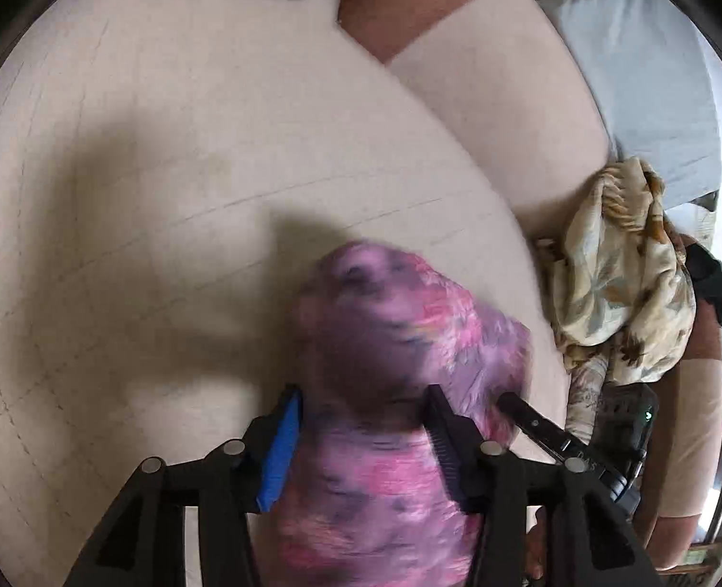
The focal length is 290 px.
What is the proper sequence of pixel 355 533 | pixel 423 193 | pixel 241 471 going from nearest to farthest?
pixel 241 471
pixel 355 533
pixel 423 193

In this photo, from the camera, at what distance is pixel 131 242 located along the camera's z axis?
11.0 centimetres

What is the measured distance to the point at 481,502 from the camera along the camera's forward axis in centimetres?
5.8

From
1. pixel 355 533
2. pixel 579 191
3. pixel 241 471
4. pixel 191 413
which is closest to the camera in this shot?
pixel 241 471

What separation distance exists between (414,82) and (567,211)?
30.0 cm

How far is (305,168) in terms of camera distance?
7.04 inches

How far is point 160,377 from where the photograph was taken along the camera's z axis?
4.42 inches

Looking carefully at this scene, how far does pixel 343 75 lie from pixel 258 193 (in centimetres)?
15.6

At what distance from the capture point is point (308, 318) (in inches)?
5.10

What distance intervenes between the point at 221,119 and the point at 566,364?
26.73 inches

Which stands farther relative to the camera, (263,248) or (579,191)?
(579,191)

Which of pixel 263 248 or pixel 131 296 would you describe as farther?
pixel 263 248

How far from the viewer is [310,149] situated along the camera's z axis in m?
0.18

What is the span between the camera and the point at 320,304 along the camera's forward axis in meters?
0.13

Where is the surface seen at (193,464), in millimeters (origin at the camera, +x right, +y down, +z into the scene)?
(-49, 49, 65)

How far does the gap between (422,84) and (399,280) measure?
0.945 feet

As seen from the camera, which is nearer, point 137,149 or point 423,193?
point 137,149

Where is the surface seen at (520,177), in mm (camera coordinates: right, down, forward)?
(221, -166, 347)

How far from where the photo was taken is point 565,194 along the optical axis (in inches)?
13.62

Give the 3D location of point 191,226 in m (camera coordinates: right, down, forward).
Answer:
(-0.087, -0.036, 0.131)

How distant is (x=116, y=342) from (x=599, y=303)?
1.837ft

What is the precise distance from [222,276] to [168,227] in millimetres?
39

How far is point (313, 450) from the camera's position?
10.9 cm
